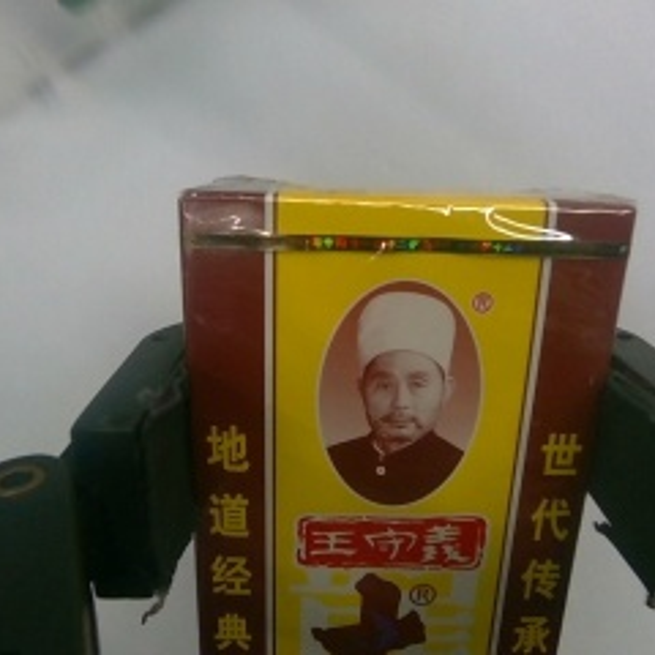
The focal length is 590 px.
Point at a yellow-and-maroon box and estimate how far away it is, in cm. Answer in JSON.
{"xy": [399, 315], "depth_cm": 7.7}
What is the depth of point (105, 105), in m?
0.201
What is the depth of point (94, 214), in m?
0.188
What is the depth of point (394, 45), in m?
0.207
